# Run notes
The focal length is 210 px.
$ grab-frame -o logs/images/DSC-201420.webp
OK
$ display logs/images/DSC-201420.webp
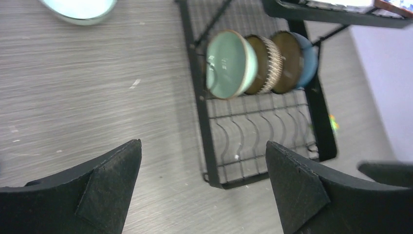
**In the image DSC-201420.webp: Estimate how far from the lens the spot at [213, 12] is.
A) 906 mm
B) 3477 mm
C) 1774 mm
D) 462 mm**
D

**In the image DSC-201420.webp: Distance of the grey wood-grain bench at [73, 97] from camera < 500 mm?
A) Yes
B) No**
A

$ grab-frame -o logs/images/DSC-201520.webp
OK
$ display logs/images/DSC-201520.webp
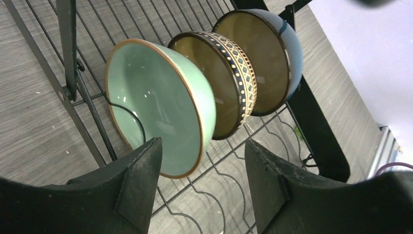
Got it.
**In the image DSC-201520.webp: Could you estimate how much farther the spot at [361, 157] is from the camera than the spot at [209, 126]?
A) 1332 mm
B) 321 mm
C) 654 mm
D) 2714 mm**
B

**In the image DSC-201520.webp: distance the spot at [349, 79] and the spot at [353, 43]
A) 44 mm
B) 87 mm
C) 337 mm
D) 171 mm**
B

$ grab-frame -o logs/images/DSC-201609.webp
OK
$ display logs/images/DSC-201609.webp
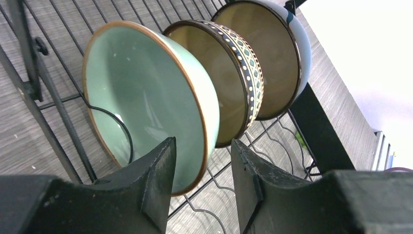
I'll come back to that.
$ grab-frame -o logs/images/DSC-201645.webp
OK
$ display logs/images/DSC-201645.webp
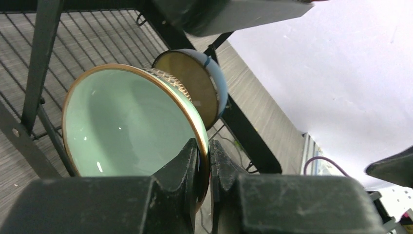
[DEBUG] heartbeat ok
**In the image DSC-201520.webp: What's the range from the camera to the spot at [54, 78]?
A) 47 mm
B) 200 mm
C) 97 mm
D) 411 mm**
B

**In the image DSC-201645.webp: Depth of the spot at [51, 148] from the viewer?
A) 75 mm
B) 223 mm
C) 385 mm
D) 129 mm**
B

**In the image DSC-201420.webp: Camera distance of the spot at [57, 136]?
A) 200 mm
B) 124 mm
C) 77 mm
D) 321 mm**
D

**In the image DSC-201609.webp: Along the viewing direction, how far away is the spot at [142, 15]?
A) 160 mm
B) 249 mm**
B

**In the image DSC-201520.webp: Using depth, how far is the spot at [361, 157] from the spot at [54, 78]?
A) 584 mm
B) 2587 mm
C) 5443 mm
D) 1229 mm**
A

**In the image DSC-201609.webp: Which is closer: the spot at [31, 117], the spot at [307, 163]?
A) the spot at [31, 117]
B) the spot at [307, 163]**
A

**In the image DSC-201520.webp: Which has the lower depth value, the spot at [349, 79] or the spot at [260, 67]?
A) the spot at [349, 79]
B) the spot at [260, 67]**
B

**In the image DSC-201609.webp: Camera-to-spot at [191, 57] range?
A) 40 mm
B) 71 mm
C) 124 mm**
C

